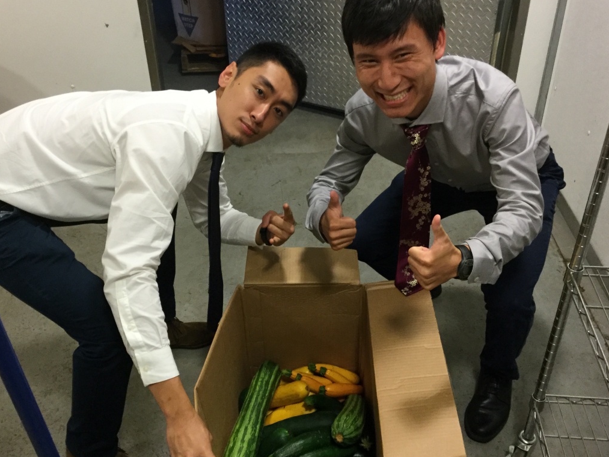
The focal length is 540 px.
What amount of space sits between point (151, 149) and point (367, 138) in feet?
2.18

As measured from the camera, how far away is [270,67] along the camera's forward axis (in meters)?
1.29

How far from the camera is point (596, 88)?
213 centimetres

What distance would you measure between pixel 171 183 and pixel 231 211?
0.48 meters

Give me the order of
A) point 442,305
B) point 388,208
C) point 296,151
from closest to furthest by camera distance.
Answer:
1. point 388,208
2. point 442,305
3. point 296,151

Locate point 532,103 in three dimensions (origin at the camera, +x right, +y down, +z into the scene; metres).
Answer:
(1.15, -0.63, 2.76)

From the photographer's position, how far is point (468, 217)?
2473 millimetres

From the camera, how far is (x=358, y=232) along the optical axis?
5.59 feet

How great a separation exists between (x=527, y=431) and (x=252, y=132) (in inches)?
40.0

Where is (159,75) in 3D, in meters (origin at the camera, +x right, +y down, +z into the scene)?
(-0.73, -0.76, 2.69)

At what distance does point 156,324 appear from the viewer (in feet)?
3.47

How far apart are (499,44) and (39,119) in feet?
7.40

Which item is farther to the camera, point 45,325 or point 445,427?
point 45,325

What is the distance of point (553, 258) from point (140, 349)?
1.81 metres

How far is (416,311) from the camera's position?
1226 mm

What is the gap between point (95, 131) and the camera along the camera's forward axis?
47.3 inches

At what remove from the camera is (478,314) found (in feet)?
6.46

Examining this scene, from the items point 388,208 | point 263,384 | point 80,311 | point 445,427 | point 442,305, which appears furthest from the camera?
point 442,305

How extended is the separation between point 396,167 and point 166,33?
271 cm

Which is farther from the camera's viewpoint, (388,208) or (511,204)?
(388,208)

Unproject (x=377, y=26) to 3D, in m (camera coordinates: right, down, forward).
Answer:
(0.15, -0.43, 1.16)

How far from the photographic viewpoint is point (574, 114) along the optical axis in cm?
233

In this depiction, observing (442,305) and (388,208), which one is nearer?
(388,208)
